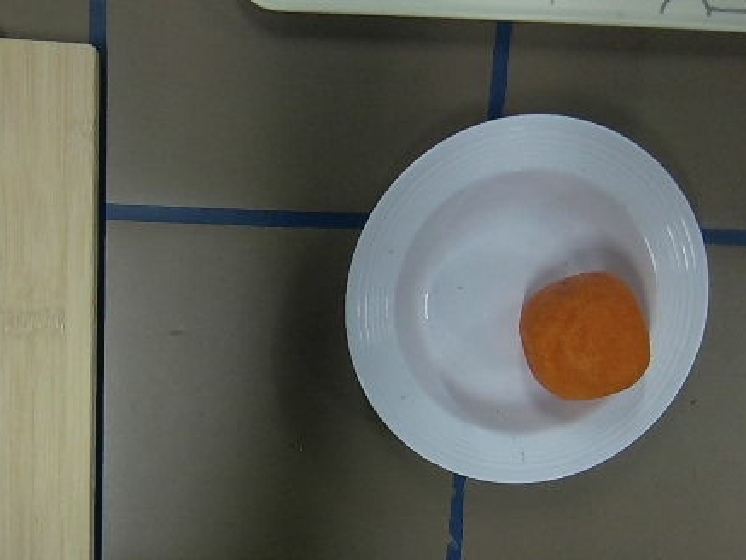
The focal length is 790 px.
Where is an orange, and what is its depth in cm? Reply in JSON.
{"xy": [582, 325], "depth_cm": 45.0}
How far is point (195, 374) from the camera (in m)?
0.51
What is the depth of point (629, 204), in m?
0.47
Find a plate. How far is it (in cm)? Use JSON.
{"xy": [523, 202], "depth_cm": 48.1}
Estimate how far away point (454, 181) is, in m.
0.47
